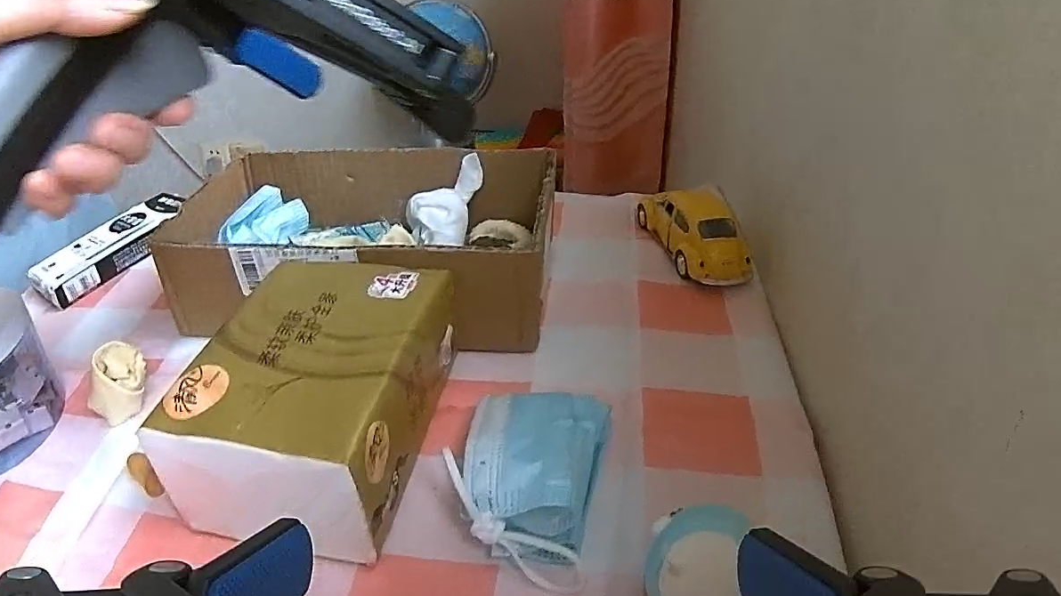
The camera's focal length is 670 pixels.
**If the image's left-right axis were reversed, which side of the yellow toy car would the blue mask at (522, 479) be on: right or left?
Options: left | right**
right

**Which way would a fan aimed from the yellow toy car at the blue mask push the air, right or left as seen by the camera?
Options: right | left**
left

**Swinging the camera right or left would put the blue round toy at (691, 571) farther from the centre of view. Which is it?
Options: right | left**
left

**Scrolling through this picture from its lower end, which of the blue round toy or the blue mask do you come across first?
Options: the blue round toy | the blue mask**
the blue round toy

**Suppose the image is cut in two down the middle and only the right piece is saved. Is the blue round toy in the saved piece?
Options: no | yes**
yes

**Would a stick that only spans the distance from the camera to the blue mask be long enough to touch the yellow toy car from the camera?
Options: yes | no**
no

